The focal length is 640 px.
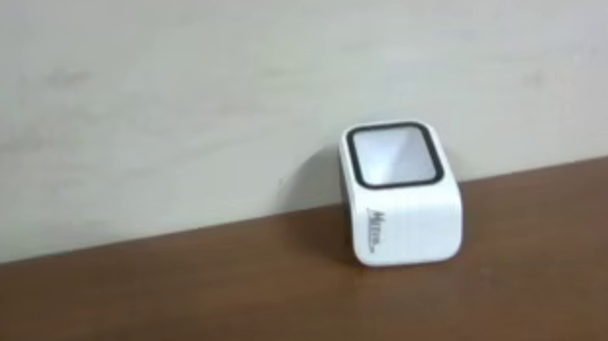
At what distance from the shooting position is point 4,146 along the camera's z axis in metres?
0.57

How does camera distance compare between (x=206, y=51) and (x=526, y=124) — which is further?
(x=526, y=124)

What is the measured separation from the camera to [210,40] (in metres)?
0.59

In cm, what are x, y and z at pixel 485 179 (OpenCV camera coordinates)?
(18.7, 1.2, 71.3)

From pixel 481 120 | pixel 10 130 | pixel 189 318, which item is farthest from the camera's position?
pixel 481 120

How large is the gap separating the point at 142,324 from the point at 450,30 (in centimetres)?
39.6

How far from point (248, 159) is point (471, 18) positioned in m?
0.25

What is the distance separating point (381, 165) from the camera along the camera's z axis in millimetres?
579

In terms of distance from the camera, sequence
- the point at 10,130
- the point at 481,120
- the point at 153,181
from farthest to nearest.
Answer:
1. the point at 481,120
2. the point at 153,181
3. the point at 10,130

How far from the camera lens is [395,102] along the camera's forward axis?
0.66 m

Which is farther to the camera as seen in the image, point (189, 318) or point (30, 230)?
point (30, 230)

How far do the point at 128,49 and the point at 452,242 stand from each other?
32.8 cm

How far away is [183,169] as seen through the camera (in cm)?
62.2

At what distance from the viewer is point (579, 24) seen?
679 millimetres

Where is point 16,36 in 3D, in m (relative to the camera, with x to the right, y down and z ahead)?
(-0.251, -0.119, 0.538)

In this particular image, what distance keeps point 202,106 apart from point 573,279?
0.35m

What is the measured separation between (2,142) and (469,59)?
45.4 cm

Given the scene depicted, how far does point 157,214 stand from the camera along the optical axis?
631mm

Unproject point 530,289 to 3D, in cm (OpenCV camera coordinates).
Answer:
(17.4, 9.4, 52.2)

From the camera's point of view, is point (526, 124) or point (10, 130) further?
point (526, 124)

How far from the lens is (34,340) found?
483 mm

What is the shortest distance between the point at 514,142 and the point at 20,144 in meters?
0.50

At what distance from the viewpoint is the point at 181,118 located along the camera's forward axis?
0.60 meters
